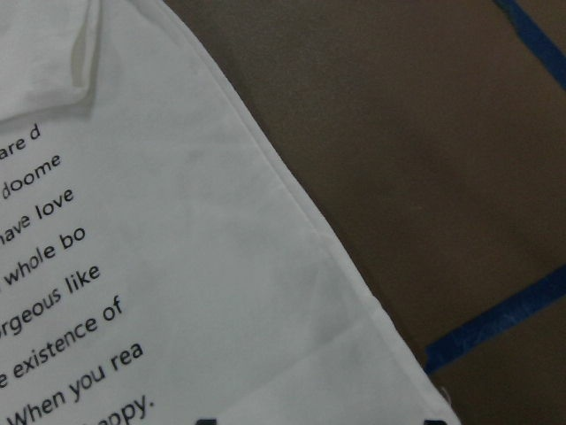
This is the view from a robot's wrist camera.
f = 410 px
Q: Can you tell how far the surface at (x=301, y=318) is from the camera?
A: Somewhere near 0.182m.
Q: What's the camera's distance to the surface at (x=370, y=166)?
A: Depth: 0.194m.
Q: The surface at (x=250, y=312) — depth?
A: It's about 0.188m away.
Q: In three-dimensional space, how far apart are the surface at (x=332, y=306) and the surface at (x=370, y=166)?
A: It comes to 0.068m.
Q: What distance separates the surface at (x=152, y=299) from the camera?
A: Estimated at 0.198m.
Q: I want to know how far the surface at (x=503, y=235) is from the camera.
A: Roughly 0.176m.
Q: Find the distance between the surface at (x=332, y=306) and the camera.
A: Roughly 0.181m.
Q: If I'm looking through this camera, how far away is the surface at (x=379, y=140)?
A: About 0.195m.
